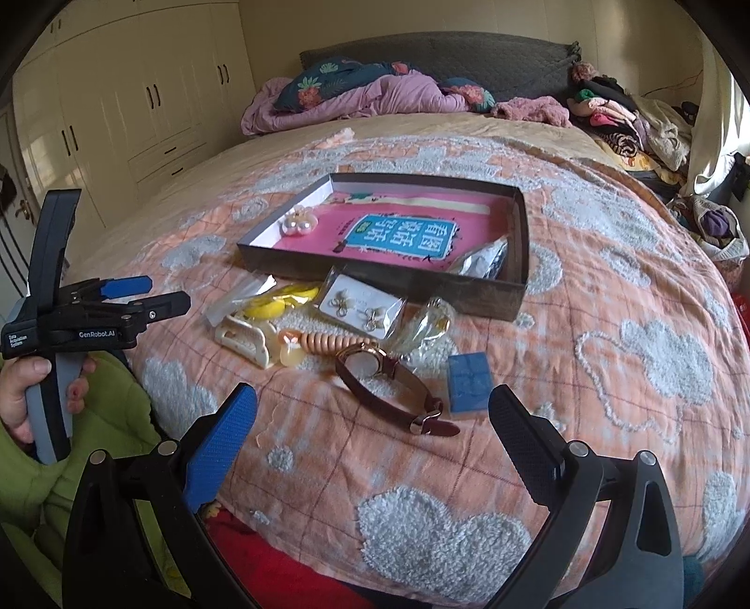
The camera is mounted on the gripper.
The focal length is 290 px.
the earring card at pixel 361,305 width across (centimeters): 4.1
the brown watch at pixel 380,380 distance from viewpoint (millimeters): 210
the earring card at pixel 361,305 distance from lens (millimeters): 248
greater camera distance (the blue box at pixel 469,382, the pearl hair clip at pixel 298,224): pearl hair clip
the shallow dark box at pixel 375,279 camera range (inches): 9.9
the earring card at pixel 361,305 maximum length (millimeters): 67
